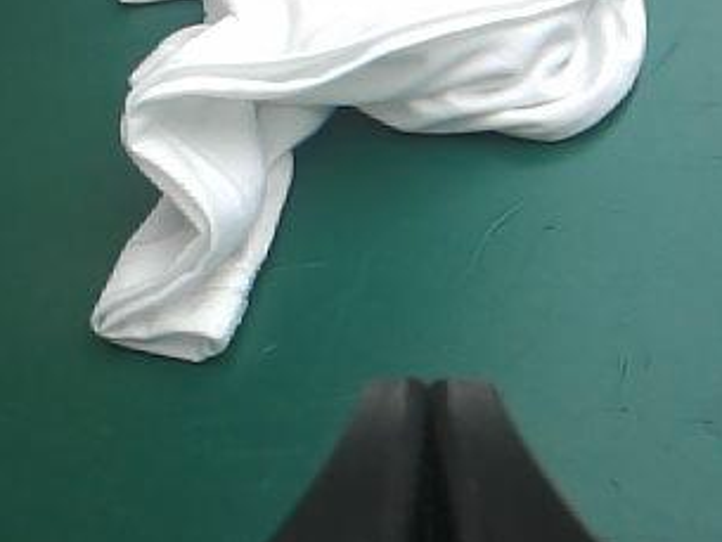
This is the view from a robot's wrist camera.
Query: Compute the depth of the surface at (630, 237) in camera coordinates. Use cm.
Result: 31.9
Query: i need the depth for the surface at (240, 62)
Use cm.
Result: 30.0
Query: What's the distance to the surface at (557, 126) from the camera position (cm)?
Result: 33.6
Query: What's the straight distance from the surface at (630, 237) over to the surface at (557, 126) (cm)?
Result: 4.1
